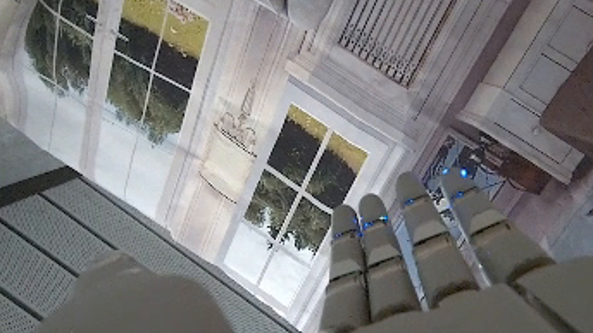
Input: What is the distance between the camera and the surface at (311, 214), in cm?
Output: 75.2cm.
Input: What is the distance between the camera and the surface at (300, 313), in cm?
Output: 81.2cm.
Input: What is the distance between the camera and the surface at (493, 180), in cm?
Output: 63.3cm.
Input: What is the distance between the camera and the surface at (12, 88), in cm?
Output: 93.1cm.
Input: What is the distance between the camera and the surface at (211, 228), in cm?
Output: 85.5cm.
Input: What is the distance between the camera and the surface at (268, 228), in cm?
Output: 79.5cm.
